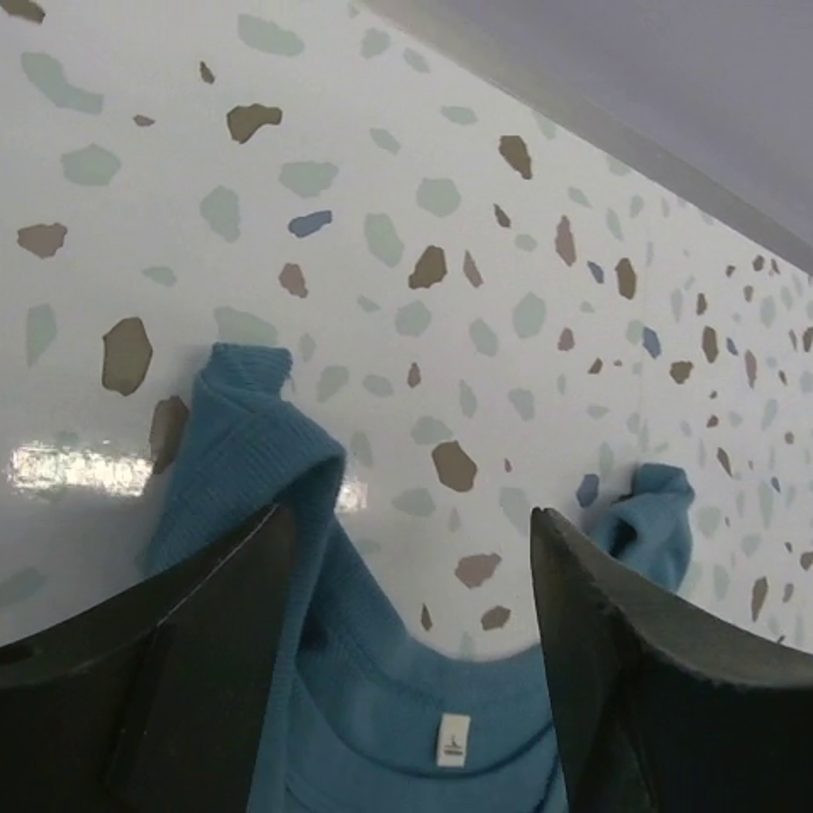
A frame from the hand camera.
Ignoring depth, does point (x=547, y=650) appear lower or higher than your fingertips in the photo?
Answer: lower
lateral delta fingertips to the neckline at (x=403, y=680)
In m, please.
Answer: left 0.005m
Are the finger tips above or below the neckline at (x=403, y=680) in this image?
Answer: above
